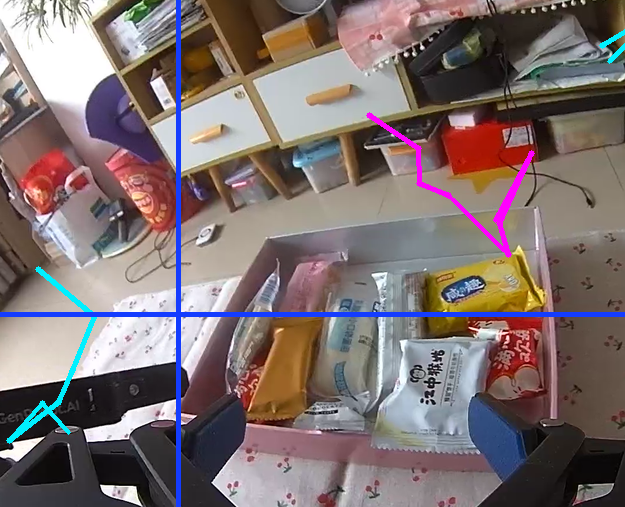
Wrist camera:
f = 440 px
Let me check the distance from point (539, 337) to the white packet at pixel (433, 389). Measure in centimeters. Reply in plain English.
Roughly 8.8 cm.

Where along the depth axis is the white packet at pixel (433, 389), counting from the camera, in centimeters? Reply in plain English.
Roughly 21.7 cm.

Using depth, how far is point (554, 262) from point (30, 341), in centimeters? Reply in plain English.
Looks like 184.7 cm.

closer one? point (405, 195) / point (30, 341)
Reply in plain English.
Looks like point (405, 195).

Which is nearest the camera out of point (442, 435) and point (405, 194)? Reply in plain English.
Pretty sure it's point (442, 435).

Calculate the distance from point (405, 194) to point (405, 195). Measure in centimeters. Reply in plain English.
Best guess: 0.6 cm.

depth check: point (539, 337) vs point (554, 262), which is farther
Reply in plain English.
Probably point (554, 262).

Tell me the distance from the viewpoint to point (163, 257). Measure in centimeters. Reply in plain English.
139.9 cm or so.

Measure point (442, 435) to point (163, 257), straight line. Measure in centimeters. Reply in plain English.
Approximately 132.6 cm.

